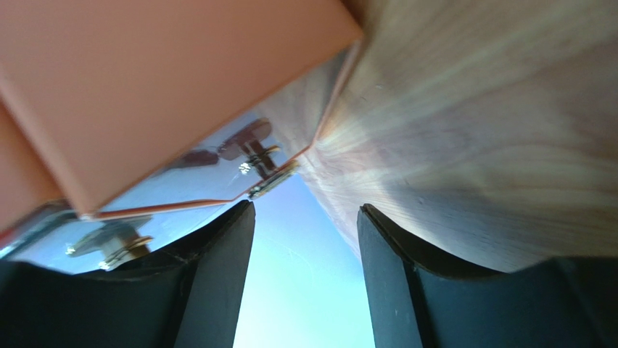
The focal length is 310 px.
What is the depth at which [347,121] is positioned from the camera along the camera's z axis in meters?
0.136

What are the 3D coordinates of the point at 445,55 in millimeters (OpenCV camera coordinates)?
(25, -21, 57)

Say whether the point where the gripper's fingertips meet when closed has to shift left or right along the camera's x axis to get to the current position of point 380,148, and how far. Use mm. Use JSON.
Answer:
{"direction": "right", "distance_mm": 30}

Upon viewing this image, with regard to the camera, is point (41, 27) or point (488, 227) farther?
point (488, 227)

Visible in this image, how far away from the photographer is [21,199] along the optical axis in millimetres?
64

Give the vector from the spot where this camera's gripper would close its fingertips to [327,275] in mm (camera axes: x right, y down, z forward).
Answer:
(51, 217, 559)

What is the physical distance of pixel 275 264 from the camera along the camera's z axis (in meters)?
0.700

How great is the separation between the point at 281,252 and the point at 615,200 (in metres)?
0.685

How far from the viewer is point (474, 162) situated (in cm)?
7.0

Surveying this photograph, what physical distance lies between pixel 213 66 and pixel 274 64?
1.3cm

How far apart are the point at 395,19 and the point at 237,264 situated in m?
0.097

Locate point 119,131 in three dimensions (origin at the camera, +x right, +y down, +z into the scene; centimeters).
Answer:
(-3.8, -0.8, 6.4)

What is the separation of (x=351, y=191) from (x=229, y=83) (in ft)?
0.575

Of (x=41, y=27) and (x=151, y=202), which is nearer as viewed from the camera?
(x=41, y=27)

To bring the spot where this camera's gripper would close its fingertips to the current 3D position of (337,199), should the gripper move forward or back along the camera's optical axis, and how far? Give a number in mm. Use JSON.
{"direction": "forward", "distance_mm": 200}

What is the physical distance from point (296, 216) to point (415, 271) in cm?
63.5

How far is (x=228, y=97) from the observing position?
0.068 metres

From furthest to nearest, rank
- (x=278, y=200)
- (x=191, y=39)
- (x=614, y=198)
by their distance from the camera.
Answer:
(x=278, y=200), (x=191, y=39), (x=614, y=198)

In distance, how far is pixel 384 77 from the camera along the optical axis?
82 mm

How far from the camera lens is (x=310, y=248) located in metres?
0.702

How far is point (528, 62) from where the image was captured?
0.043 meters

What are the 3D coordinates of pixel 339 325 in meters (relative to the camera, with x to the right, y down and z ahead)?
(0.078, 0.352, 0.715)

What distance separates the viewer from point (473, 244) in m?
0.099

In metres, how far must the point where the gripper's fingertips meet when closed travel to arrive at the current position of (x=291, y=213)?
0.552

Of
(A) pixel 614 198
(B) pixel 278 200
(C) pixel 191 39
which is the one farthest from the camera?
(B) pixel 278 200

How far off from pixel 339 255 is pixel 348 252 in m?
0.021

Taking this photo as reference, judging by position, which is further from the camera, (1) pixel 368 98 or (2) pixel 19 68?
(1) pixel 368 98
